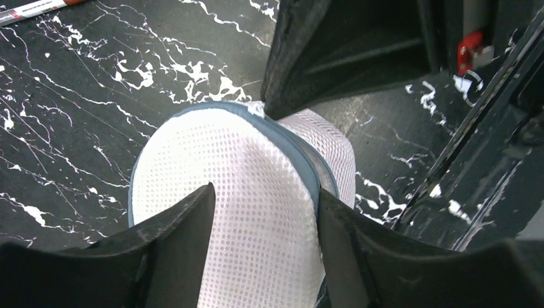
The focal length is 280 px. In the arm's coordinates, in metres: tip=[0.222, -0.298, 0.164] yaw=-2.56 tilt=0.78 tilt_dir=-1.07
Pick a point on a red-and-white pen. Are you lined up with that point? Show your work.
Red-and-white pen: pixel (17, 16)
Going straight down, the gripper lands at: (263, 191)
Gap right in the picture: about -0.232 m
Gap up in the picture: about 0.146 m
Picture right, in the arm's axes = (cos(yaw), sin(yaw)) = (cos(-2.56), sin(-2.56)) = (-0.836, -0.549)
Picture up, in the arm's axes = (-sin(yaw), cos(yaw)) = (0.549, -0.836)
Move = gap right * picture right + gap up * picture up = -0.232 * (-0.836, -0.549) + 0.146 * (0.549, -0.836) = (0.274, 0.005) m
Target = tip + move = (0.222, -0.298) + (0.274, 0.005) = (0.496, -0.293) m
Distance to move = sqrt(0.274^2 + 0.005^2) = 0.274 m
Lined up (within 0.02 m)? 0.274 >= 0.02, so no
